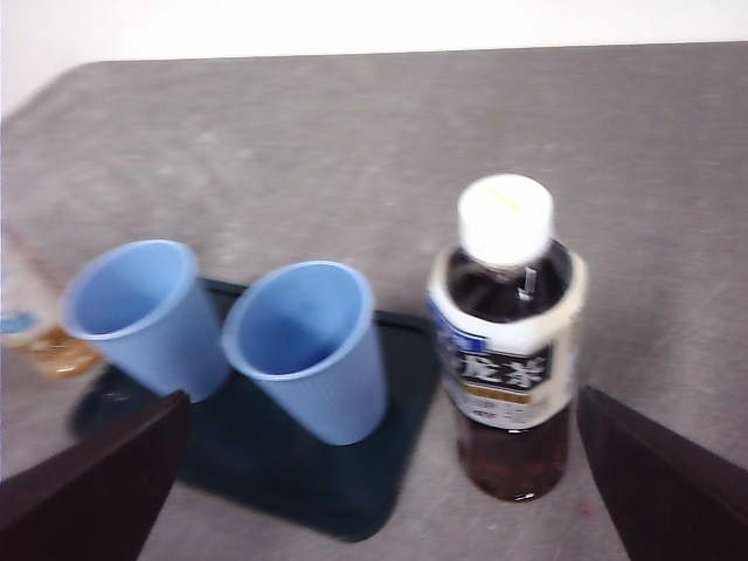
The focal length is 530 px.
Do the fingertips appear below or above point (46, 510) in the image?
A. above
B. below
A
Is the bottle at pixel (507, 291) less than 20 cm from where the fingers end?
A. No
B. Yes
B
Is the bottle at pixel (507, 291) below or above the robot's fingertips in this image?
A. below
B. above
B
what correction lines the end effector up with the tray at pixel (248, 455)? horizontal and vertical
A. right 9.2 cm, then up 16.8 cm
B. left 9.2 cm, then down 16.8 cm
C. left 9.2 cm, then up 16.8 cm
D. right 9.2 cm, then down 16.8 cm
B
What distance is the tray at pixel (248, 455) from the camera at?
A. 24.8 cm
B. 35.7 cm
B
